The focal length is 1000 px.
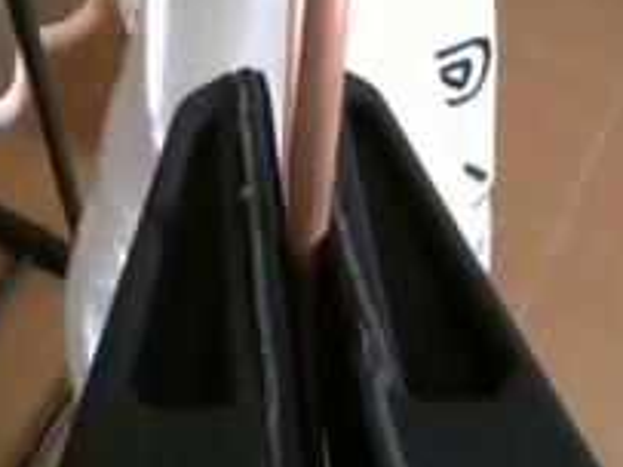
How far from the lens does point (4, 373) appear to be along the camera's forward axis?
125.7cm

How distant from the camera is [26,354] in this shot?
1.271 metres

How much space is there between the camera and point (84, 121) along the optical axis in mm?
1444

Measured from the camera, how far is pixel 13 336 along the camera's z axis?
1284 millimetres

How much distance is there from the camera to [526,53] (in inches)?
60.31

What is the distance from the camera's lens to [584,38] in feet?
5.088
